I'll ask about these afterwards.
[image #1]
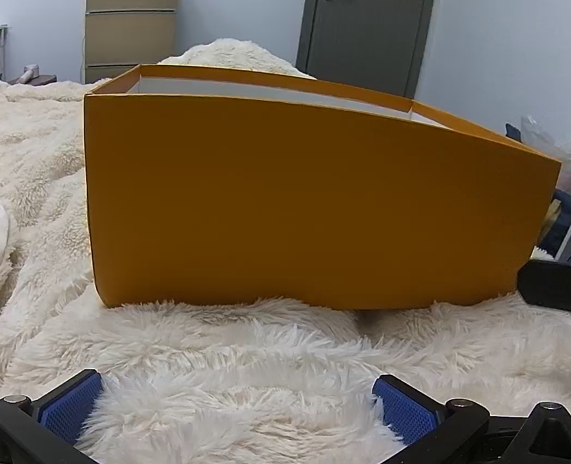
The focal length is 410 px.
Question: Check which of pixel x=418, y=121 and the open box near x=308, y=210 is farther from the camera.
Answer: pixel x=418, y=121

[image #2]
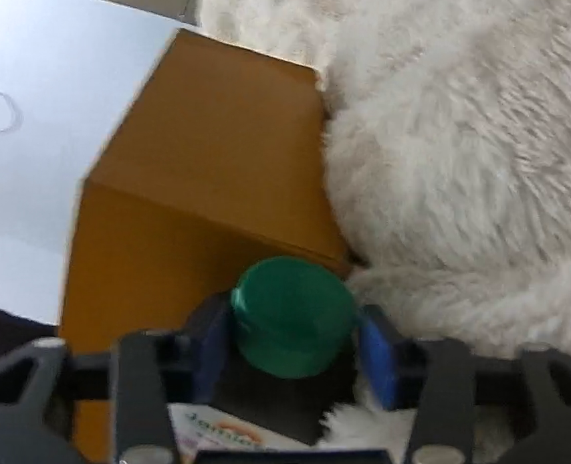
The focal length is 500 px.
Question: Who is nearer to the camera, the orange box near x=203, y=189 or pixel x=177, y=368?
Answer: pixel x=177, y=368

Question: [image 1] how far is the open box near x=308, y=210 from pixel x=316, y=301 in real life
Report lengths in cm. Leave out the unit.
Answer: 5.9

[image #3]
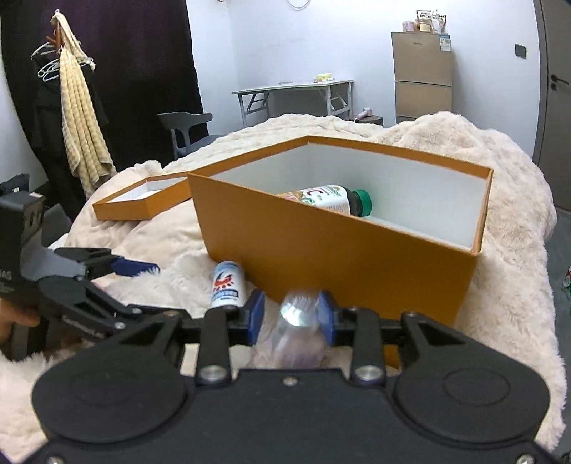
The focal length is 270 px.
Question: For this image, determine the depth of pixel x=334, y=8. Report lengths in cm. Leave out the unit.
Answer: 157.9

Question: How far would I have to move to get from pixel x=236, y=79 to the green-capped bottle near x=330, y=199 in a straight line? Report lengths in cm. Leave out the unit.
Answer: 275.2

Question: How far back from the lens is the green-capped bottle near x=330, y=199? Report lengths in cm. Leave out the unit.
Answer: 33.8

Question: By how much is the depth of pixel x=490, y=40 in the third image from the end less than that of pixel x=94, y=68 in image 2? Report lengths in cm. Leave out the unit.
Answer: 40.3

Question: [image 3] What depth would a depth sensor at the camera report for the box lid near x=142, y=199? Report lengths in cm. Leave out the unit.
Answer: 48.8

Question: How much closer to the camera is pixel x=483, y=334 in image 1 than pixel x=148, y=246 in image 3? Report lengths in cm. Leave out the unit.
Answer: 20.6

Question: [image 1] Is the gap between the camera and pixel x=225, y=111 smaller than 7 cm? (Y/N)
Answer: N

